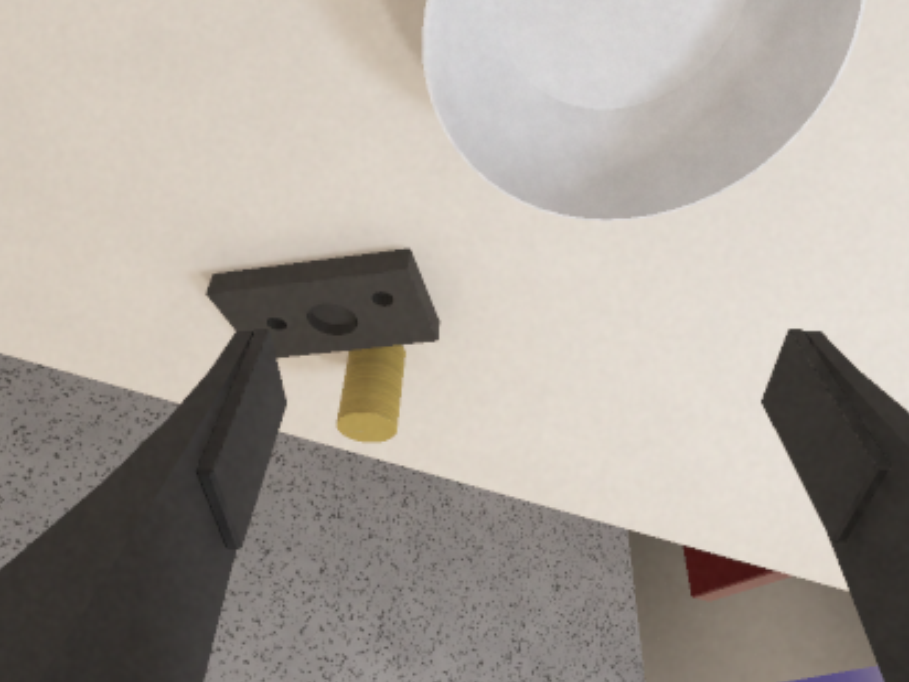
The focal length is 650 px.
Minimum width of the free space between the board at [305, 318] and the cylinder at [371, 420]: 0.2 inches
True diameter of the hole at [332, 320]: 1.0 inches
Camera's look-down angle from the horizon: 37 degrees
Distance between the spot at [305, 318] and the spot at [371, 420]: 2.5 inches
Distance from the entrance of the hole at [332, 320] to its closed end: 0.3 inches
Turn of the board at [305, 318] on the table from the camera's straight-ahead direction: 75 degrees
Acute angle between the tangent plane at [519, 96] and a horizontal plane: 43 degrees
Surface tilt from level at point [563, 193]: 80 degrees
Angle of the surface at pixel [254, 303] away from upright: 90 degrees
